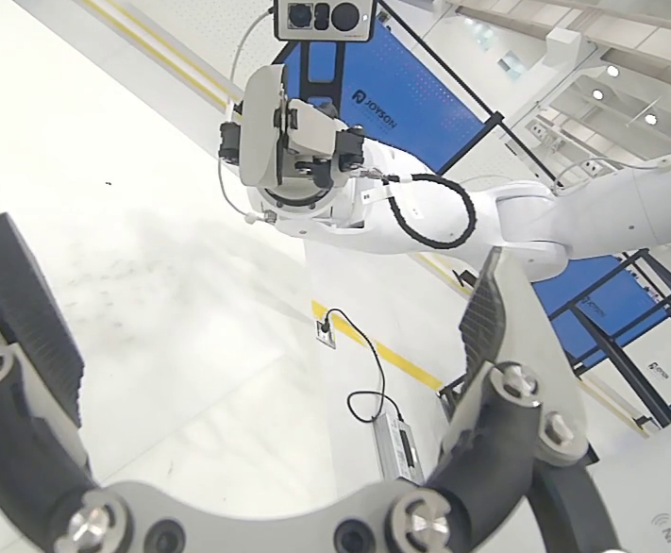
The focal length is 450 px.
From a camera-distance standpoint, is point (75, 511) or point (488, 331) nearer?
point (75, 511)

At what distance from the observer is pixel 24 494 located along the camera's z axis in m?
0.063

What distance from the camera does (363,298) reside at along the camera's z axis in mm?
2372

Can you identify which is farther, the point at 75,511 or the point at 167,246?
the point at 167,246

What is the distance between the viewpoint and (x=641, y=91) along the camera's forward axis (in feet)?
15.587

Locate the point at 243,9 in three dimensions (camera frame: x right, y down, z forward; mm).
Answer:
(-539, -1594, 2499)

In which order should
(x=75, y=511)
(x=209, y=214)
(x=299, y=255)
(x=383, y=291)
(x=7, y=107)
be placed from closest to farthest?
(x=75, y=511), (x=7, y=107), (x=209, y=214), (x=299, y=255), (x=383, y=291)

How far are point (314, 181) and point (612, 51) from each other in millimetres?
6015

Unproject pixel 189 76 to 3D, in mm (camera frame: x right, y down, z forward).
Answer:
(-918, -1264, 2659)

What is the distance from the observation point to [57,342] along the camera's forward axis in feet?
0.312

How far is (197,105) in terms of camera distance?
2.605m

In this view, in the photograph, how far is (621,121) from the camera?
5.041 metres

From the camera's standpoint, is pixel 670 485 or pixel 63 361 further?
pixel 670 485

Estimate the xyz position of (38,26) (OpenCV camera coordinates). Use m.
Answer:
(-0.360, -0.303, 0.472)

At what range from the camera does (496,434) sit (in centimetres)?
8.2

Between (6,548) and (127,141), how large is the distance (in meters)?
0.406

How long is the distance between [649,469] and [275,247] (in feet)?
1.387

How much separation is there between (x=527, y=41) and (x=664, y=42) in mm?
1332

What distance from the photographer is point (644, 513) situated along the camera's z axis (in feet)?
1.214

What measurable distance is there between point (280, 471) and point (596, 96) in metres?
6.034

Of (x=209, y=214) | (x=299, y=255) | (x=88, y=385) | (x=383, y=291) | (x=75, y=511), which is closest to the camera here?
(x=75, y=511)

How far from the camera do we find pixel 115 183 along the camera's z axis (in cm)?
40.9

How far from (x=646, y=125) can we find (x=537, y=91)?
44.11 inches
